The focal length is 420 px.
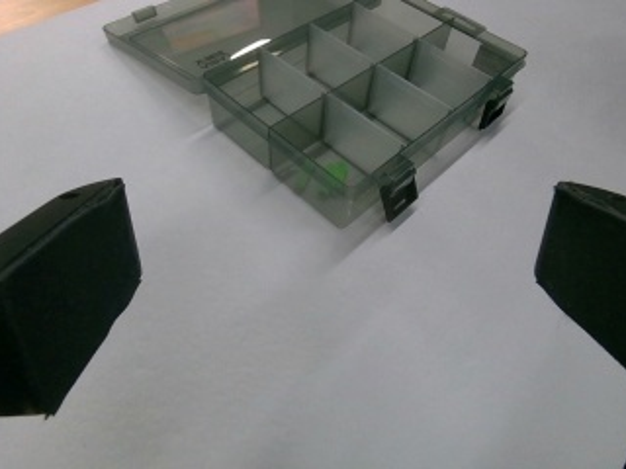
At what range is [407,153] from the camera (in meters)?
0.243

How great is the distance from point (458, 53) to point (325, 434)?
282 millimetres

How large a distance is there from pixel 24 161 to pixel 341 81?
0.224 m

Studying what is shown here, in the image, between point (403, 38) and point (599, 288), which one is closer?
point (599, 288)

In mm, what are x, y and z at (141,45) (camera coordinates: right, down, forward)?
(-135, -149, 332)

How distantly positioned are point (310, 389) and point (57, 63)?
0.317 meters

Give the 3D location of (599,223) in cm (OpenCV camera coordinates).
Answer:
(5.0, -0.2, 7.4)

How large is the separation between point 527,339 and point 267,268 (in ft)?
0.473

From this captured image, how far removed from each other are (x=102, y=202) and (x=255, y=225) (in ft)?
0.572

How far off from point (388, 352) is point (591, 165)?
21.5 centimetres

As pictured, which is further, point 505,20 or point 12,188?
point 505,20

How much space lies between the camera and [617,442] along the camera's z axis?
0.647 ft

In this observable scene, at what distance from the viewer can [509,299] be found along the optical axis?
9.28 inches

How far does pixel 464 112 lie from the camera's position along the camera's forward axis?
10.81 inches

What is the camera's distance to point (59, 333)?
6.7 centimetres

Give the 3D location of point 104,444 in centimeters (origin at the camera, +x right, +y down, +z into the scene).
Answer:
(-8.9, 9.0, 18.0)

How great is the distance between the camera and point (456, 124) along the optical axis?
276 millimetres

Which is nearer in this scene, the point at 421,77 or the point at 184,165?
the point at 184,165

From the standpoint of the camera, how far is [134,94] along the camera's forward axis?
1.030 ft

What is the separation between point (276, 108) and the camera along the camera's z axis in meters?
0.312

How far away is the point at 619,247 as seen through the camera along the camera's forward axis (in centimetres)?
7.0

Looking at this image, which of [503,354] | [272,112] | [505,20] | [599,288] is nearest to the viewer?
[599,288]

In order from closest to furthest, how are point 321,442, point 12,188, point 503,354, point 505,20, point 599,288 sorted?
1. point 599,288
2. point 321,442
3. point 503,354
4. point 12,188
5. point 505,20
